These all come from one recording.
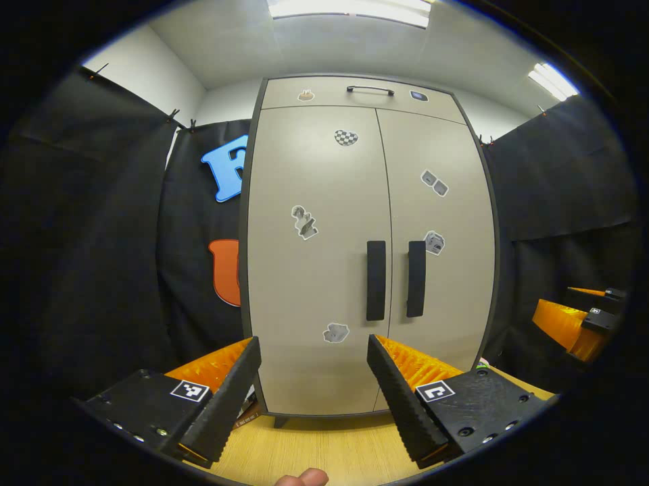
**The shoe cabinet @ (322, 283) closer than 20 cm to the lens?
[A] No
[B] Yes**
[A]

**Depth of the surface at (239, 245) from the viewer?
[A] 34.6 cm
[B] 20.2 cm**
[A]

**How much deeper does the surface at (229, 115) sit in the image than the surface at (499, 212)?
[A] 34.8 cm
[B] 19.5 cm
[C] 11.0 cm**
[B]

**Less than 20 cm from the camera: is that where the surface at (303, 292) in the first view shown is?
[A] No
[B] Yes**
[A]

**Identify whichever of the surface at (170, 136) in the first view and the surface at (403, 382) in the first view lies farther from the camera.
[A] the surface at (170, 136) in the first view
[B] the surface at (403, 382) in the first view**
[A]

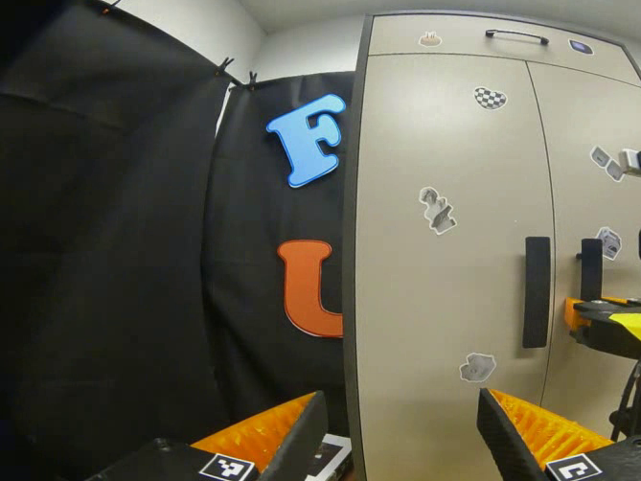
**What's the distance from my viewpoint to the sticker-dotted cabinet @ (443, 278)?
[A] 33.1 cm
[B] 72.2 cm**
[A]

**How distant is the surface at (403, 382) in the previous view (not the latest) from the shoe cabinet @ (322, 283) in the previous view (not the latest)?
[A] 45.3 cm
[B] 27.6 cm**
[B]

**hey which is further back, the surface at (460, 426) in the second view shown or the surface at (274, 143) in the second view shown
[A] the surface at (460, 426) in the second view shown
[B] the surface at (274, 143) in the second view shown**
[B]

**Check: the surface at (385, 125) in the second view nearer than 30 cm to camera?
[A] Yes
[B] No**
[B]

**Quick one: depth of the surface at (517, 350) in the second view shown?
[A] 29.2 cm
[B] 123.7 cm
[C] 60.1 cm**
[A]

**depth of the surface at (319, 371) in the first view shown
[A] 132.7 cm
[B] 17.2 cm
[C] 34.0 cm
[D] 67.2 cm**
[C]

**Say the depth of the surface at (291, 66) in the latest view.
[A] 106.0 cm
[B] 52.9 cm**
[A]

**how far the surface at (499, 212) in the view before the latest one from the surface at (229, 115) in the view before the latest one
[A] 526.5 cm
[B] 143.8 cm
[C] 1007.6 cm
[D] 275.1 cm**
[B]

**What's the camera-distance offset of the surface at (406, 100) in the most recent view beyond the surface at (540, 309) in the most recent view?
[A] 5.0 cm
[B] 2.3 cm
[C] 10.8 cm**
[C]

